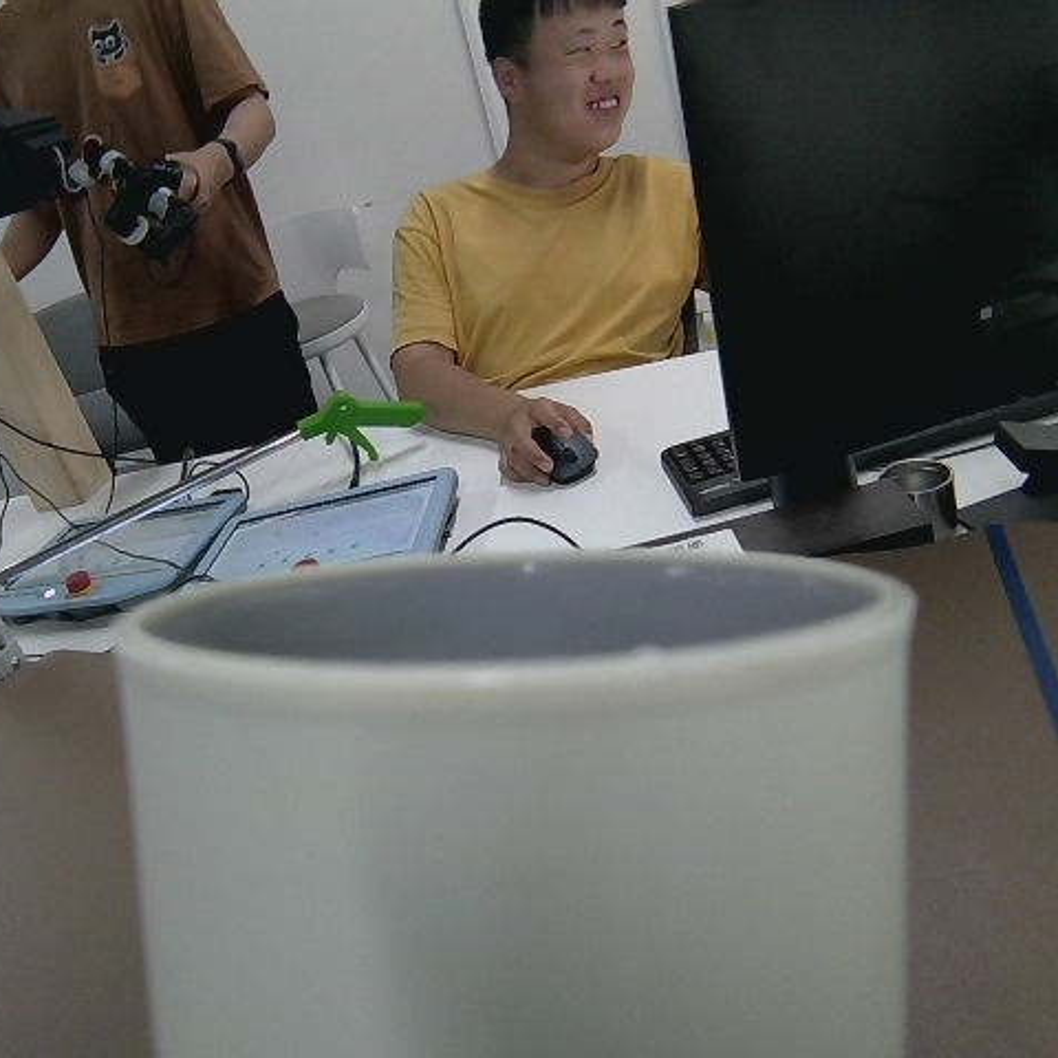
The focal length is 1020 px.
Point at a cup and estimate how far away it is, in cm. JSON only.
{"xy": [560, 803], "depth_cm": 10.6}
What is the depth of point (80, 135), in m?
1.81
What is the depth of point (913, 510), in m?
0.74
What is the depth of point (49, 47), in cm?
179.4
